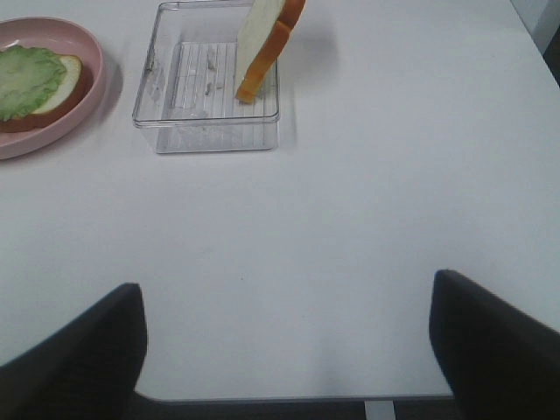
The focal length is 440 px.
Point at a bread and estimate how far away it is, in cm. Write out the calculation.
Pixel: (71, 91)
Edges: (21, 131), (81, 65)
Size in the image = sqrt((81 - 21)^2 + (131 - 65)^2) = 89 px
Real size: about 9.4 cm
Depth = focal length * real size / size in the image = 440 * 9.4 / 89 = 46.5 cm
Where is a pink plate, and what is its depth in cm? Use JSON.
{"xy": [61, 35], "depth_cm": 51.4}
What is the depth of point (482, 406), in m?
0.095
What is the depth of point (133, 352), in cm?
11.0
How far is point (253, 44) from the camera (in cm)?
43.9
